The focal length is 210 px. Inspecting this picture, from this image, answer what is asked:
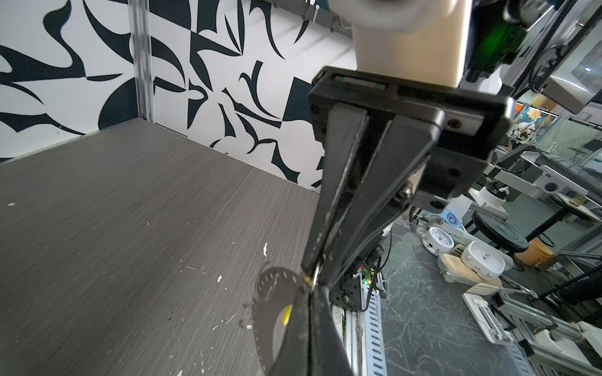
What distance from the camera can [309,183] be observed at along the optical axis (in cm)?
80.0

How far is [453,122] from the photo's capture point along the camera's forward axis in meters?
0.103

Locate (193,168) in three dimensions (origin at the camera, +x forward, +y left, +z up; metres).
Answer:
(0.608, 0.334, 0.031)

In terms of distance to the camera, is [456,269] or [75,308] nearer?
[75,308]

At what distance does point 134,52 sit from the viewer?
0.649 metres

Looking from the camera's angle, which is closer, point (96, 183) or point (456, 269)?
point (96, 183)

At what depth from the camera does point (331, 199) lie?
9.7 cm

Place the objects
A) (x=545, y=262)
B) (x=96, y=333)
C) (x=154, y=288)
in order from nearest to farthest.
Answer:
(x=96, y=333)
(x=154, y=288)
(x=545, y=262)

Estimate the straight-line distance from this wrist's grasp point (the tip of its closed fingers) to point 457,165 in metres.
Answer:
0.098

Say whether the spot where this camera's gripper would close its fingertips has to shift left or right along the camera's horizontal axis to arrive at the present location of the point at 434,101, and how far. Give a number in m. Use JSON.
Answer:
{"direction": "right", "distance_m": 0.062}

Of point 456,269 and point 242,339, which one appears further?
point 456,269

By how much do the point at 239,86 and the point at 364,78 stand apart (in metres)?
0.653

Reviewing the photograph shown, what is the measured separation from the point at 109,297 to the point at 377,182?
0.442m

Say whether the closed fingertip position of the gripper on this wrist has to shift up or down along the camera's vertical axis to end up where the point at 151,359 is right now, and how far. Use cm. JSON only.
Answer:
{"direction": "down", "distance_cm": 18.0}

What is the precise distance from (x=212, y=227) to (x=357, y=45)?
47.9cm

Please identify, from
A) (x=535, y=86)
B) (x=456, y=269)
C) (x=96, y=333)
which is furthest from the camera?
(x=456, y=269)

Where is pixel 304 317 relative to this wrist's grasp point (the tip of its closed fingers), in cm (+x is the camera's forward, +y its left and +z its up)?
(-2.1, 0.1, 0.6)

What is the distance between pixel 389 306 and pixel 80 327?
0.531 metres

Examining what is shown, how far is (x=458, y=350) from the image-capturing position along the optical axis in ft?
1.459

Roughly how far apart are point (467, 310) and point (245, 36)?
0.915 m

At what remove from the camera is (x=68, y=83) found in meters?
0.518

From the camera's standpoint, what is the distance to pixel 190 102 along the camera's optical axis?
0.722m

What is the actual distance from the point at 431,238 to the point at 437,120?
70.2cm

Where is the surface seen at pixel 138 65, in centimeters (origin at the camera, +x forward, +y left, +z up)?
(66.7, 54.2, 34.0)

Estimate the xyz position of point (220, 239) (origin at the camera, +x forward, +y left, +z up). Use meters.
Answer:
(0.464, 0.195, -0.123)

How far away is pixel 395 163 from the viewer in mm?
91

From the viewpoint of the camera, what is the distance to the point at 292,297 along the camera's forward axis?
0.335ft
